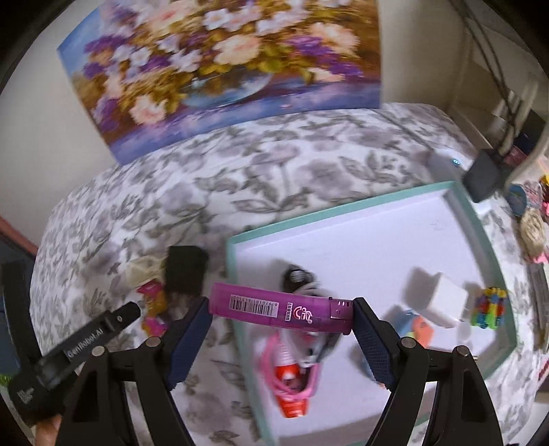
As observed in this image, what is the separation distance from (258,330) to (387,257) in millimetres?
150

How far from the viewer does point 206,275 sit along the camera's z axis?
0.747 feet

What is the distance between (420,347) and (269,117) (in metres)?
0.393

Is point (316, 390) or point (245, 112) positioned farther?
point (245, 112)

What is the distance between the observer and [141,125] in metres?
0.312

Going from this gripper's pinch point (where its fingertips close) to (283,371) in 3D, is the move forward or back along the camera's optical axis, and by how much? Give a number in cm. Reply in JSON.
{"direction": "forward", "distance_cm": 2.6}

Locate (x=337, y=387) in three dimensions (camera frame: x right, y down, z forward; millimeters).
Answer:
(54, 134, 155)

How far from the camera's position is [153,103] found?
28.1 centimetres

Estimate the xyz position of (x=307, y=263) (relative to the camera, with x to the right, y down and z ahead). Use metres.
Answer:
(0.029, 0.022, 0.212)

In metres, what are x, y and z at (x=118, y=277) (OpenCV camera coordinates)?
(-0.241, 0.054, 0.249)

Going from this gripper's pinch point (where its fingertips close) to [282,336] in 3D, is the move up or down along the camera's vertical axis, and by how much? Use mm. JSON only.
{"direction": "down", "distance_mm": 40}

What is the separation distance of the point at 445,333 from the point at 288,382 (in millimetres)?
166

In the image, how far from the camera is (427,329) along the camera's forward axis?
0.469 ft

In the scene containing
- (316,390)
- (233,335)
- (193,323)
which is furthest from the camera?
(233,335)

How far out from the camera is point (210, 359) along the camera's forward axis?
187 mm

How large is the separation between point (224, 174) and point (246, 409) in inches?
11.34

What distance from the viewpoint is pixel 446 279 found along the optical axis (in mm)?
152

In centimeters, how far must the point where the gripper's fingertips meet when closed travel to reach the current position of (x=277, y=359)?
7.3

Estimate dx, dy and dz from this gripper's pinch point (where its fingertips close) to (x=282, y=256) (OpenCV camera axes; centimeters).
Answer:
(0.3, -2.1, 9.0)

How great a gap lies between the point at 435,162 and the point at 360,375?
28.9cm

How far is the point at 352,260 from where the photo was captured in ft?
0.672

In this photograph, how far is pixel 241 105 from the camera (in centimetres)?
31.4

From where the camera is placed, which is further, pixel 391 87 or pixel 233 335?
pixel 391 87

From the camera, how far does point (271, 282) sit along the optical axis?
21.0cm

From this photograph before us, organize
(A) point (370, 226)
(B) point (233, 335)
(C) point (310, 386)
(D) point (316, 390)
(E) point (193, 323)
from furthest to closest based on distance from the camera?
(A) point (370, 226)
(B) point (233, 335)
(D) point (316, 390)
(C) point (310, 386)
(E) point (193, 323)

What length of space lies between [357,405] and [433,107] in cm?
56.4

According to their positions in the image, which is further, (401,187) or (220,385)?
(401,187)
